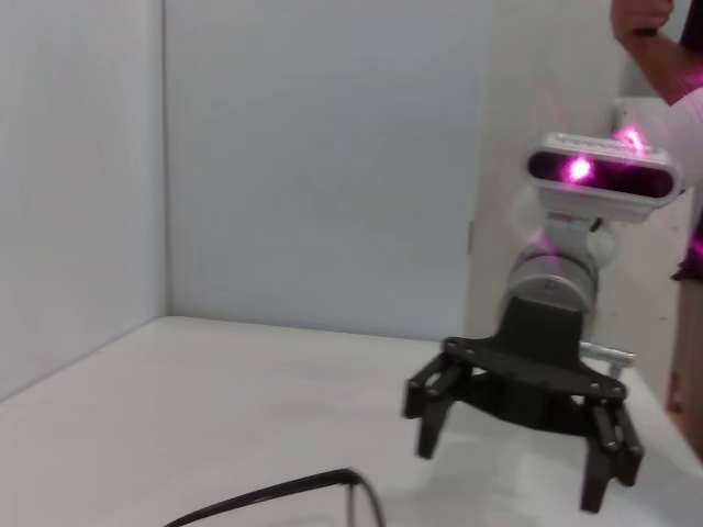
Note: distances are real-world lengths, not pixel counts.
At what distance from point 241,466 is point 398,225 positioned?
0.383 metres

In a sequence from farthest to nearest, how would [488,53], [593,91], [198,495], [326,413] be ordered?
[593,91]
[488,53]
[326,413]
[198,495]

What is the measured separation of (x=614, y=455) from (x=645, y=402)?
369 mm

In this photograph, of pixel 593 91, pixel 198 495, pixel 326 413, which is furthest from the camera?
pixel 593 91

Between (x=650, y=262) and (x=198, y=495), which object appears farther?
(x=650, y=262)

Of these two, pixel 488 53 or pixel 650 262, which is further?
pixel 650 262

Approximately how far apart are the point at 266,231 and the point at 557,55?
0.810m

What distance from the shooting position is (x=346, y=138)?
784mm

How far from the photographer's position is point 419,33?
0.750m

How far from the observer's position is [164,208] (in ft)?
2.692

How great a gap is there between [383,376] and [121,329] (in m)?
0.298

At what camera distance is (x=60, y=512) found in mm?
433

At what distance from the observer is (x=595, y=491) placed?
13.41 inches

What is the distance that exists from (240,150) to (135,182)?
0.128 m

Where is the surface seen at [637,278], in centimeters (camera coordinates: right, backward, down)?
(77.5, -178.4, 3.1)

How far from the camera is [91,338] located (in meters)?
0.696

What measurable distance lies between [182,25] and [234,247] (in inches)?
10.46

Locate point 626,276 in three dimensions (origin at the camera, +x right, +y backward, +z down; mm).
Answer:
(747, -1784, 26)

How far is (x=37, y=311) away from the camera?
608 mm

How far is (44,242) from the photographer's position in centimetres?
60.9

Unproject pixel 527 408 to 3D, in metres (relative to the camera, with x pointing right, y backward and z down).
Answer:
(0.098, -0.360, 0.076)

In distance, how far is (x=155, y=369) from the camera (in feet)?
2.232

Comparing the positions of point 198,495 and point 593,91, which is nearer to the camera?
point 198,495
